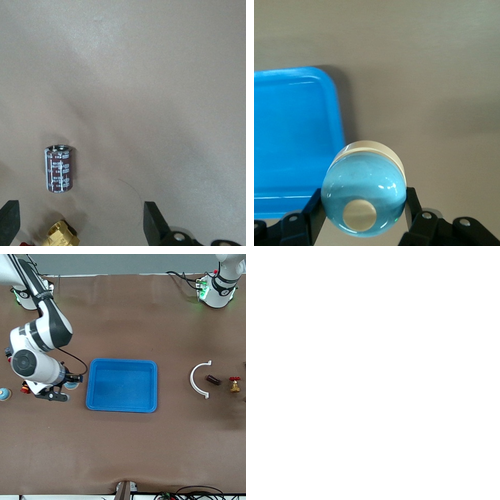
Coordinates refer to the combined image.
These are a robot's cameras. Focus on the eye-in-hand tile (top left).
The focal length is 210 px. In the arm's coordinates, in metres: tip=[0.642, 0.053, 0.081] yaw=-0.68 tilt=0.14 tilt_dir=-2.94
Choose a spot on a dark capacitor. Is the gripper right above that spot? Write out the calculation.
Dark capacitor: at (59, 168)
Going straight down, the gripper lands at: (92, 171)
Error right in the image ~ -0.032 m
Error up in the image ~ 0.014 m
Image right, in the arm's axes = (cos(yaw), sin(yaw)) = (cos(-0.68), sin(-0.68)) = (0.778, -0.629)
Image up, in the arm's axes = (-sin(yaw), cos(yaw)) = (0.629, 0.778)
Move = error right * image right + error up * image up = -0.032 * (0.778, -0.629) + 0.014 * (0.629, 0.778) = (-0.016, 0.031) m
Goal = tip + move = (0.642, 0.053) + (-0.016, 0.031) = (0.626, 0.084) m
Length of the move = sqrt((-0.016)**2 + 0.031**2) = 0.035 m
Lined up (within 0.02 m)? 0.035 >= 0.02, so no
